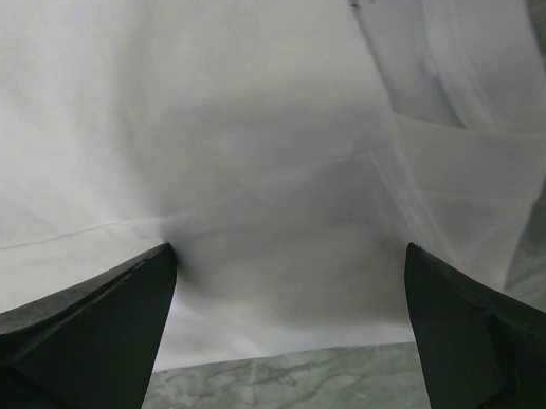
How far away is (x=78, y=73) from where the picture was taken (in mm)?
133

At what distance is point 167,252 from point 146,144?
3.7cm

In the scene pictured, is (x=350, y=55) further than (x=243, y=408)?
No

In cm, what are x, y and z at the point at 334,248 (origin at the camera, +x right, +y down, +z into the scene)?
(2.3, 1.7, 15.4)

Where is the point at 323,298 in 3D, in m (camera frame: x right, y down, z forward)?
(0.020, 0.037, 0.163)

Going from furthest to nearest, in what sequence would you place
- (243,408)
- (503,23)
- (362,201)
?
1. (243,408)
2. (362,201)
3. (503,23)

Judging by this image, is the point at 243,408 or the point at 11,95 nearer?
the point at 11,95

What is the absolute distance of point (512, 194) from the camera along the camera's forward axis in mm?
142

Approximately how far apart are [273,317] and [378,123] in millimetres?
86

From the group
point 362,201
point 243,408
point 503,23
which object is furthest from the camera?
point 243,408

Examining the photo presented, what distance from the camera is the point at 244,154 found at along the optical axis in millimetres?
141

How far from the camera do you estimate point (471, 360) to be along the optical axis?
86 mm

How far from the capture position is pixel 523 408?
6.5 centimetres

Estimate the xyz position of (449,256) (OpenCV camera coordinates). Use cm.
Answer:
(6.7, 2.0, 15.3)

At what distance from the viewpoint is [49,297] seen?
3.93 inches

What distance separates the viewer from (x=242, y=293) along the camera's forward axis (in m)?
0.162

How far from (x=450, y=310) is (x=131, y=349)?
0.276ft

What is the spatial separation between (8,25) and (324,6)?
0.307ft

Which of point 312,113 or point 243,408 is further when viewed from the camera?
point 243,408

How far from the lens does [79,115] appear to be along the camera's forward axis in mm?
139

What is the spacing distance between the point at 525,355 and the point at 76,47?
0.140m

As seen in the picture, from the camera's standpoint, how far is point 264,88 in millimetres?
132

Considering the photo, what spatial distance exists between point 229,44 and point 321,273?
87 mm
